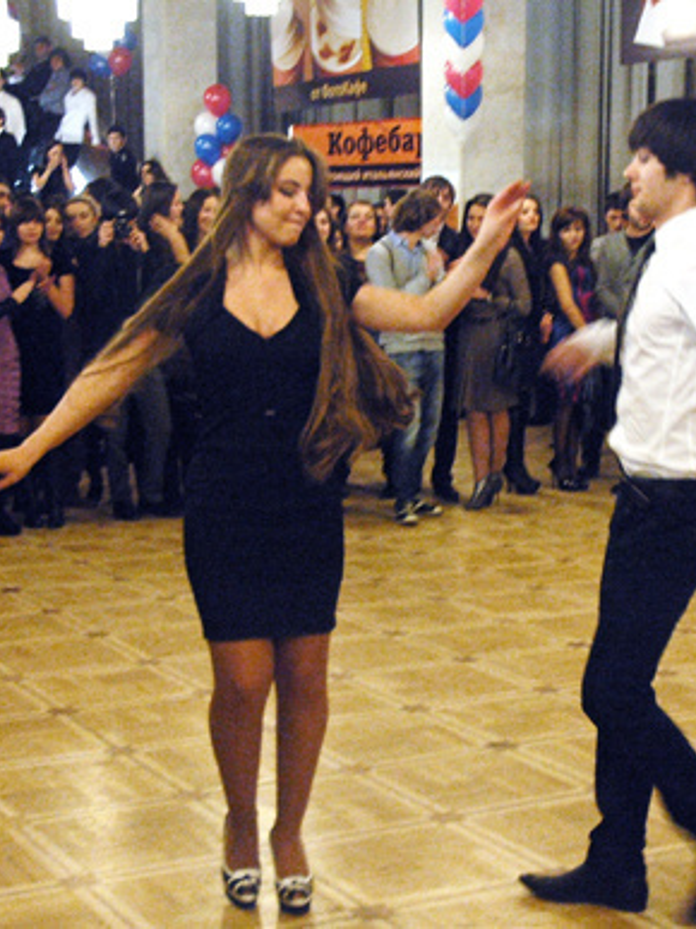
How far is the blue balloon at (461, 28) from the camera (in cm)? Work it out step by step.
Edges: (443, 24), (483, 24)
True span ≈ 26.3 cm
Apparent span = 483 - 443 = 40 px
Focal length ≈ 1570 px
Distance = focal length * true span / apparent span = 1570 * 26.3 / 40 = 1032.3 cm
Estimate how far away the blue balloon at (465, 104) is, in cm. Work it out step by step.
Edges: (444, 96), (482, 96)
True span ≈ 25.9 cm
Apparent span = 482 - 444 = 38 px
Distance = focal length * true span / apparent span = 1570 * 25.9 / 38 = 1070.1 cm
